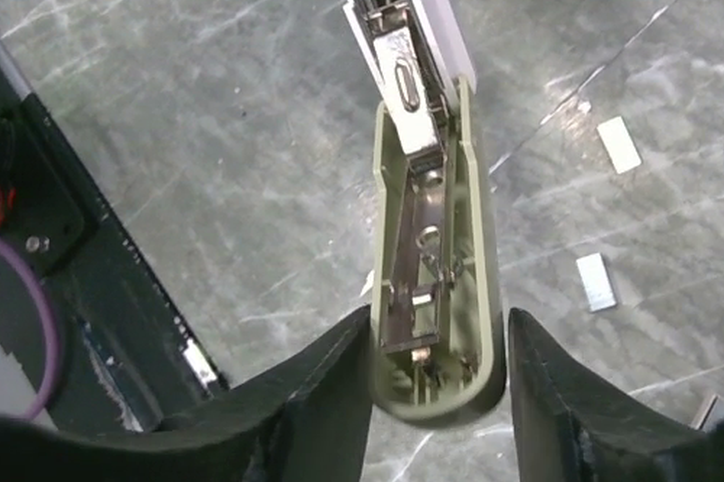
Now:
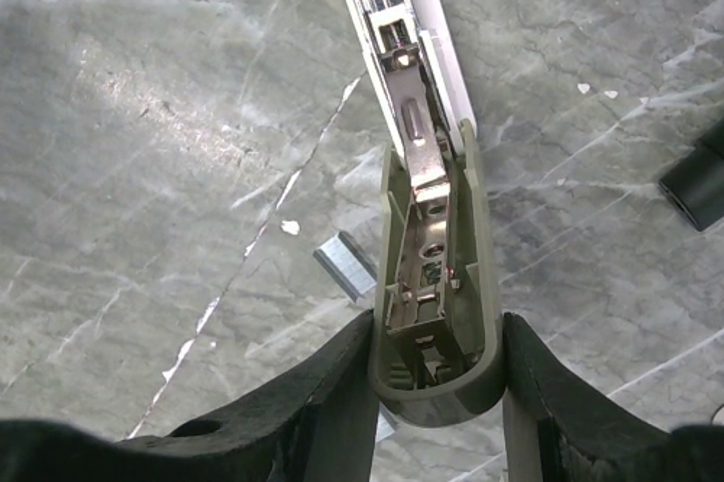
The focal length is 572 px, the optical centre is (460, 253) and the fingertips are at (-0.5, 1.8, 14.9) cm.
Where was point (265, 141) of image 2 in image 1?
[586, 41]
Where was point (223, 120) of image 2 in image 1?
[562, 24]
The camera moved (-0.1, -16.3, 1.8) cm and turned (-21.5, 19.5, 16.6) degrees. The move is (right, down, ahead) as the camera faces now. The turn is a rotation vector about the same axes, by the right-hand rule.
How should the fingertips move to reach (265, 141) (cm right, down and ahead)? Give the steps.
Same point in image 1: (586, 41)
Lens distortion: small
With the camera's turn undone = (586, 41) rotated by (21.5, -19.5, -16.6) degrees = (275, -264)
Disparity in y = -264 − 141 = -405 px
Pixels from centre = -264 − 253 = -517 px
Depth = (focal length × move down − pixels from centre × move ahead) ÷ disparity = (572 × (-16.3) − (-517) × 1.8) ÷ (-405) = (-9323.6 − (-930.6)) ÷ (-405) = -8393 ÷ (-405) = 20.7 cm
Right of the camera = (x − centre x) × depth ÷ focal length = (265 − 460) × 20.7 ÷ 572 = -7.1 cm
Down from the camera = (y − centre y) × depth ÷ focal length = (141 − 253) × 20.7 ÷ 572 = -4.1 cm
Offset = (right, down, depth) − fingertips = (-7.1, -4.1, 20.7) − (-0.5, 1.8, 14.9) = (-6.6, -5.9, 5.8) cm
Is that point where the fingertips would close? no
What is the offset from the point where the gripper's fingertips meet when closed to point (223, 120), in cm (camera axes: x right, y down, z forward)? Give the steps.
Same point in image 1: (562, 24)
Lens distortion: small
With the camera's turn undone = (562, 24) rotated by (21.5, -19.5, -16.6) degrees = (236, -290)
Disparity in y = -290 − 120 = -410 px
Pixels from centre = -290 − 253 = -543 px
Depth = (focal length × move down − pixels from centre × move ahead) ÷ disparity = (572 × (-16.3) − (-543) × 1.8) ÷ (-410) = (-9323.6 − (-977.4)) ÷ (-410) = -8346.2 ÷ (-410) = 20.4 cm
Right of the camera = (x − centre x) × depth ÷ focal length = (223 − 460) × 20.4 ÷ 572 = -8.5 cm
Down from the camera = (y − centre y) × depth ÷ focal length = (120 − 253) × 20.4 ÷ 572 = -4.7 cm
Offset = (right, down, depth) − fingertips = (-8.5, -4.7, 20.4) − (-0.5, 1.8, 14.9) = (-8.0, -6.5, 5.5) cm
Is that point where the fingertips would close? no
